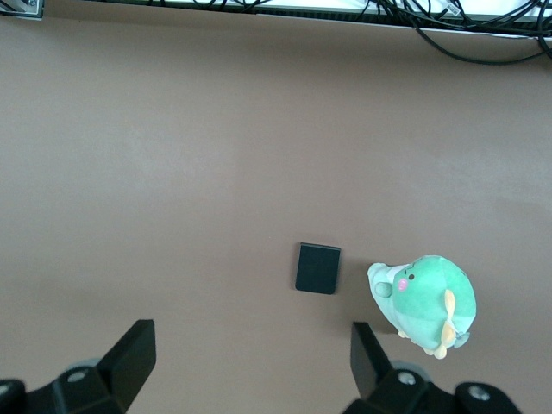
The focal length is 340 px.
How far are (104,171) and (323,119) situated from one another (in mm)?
413

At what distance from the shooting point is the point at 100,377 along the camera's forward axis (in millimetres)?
110

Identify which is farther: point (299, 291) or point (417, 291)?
point (299, 291)

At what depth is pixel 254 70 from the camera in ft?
1.986

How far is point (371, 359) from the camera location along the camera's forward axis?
0.116 m

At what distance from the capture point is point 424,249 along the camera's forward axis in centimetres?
59.5

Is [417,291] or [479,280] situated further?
[479,280]

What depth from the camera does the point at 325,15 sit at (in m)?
0.603

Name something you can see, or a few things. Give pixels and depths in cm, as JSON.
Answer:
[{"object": "plush", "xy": [426, 302], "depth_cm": 42.3}]

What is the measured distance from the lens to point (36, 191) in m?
0.621

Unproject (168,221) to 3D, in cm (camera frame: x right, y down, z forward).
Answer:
(-20.1, 2.4, 61.2)

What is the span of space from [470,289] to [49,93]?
77.4 cm

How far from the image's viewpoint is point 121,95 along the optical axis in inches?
24.19

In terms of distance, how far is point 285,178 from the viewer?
60.4cm

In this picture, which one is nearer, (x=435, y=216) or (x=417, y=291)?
(x=417, y=291)

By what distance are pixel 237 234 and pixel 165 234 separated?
13.4 cm

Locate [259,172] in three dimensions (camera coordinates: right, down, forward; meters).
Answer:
(-0.034, -0.064, 0.606)

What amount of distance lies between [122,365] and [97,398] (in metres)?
0.021
